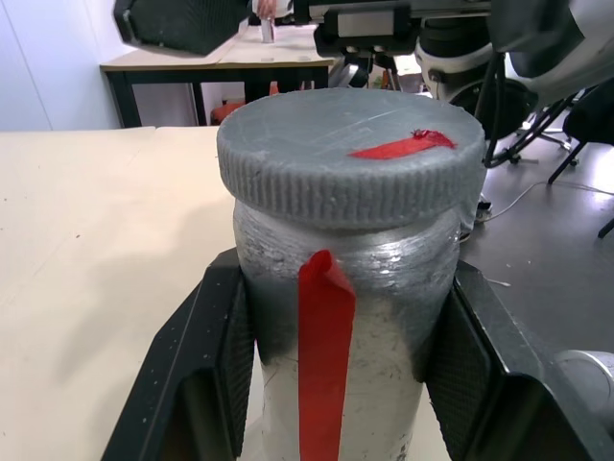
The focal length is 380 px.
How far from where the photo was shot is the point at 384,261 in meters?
0.061

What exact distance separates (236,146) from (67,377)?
0.267 meters

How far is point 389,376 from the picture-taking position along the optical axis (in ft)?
0.238

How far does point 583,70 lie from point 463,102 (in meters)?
0.078

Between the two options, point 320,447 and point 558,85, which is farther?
point 558,85

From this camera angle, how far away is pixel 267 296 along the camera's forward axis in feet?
0.231

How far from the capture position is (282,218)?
0.060 m

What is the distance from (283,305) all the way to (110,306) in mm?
290

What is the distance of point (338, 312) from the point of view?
63mm

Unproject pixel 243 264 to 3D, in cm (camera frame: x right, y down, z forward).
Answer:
(-1.2, 0.7, 7.4)

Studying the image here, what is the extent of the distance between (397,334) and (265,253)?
2.8cm

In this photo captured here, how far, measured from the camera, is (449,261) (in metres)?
0.068

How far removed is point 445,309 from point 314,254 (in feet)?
0.101

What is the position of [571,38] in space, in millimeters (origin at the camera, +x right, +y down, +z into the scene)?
(171, -124, 240)

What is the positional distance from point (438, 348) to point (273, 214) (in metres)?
0.044

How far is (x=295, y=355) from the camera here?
7.4 cm

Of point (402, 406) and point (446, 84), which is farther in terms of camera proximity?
point (446, 84)

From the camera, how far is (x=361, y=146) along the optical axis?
0.061 metres

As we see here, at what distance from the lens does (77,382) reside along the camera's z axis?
24.8cm

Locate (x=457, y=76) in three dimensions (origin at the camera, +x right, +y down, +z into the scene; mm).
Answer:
(111, -114, 275)

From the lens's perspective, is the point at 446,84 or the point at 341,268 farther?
the point at 446,84
